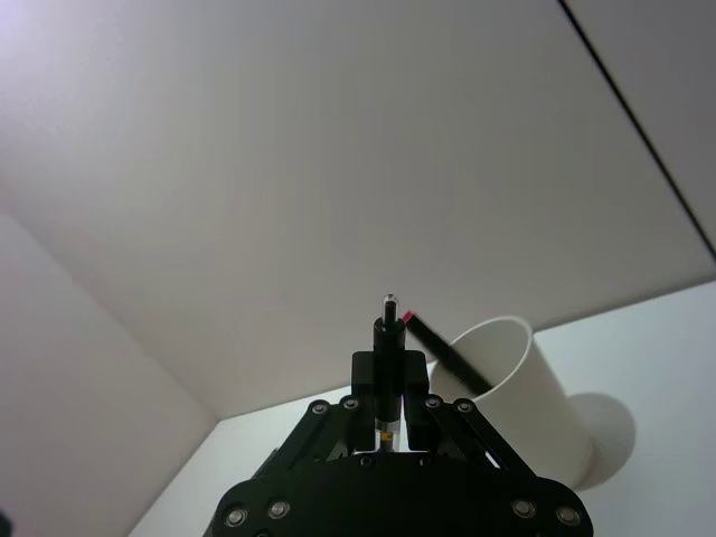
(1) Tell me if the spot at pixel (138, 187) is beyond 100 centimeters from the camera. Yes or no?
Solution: No.
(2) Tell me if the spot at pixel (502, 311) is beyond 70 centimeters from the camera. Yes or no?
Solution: No.
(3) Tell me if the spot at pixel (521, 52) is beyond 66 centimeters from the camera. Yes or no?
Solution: No.
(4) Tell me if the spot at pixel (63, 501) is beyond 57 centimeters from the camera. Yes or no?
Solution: Yes.
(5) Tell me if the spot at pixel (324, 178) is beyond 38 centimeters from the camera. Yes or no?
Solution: Yes.
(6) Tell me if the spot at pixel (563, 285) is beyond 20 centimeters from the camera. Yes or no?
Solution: Yes.
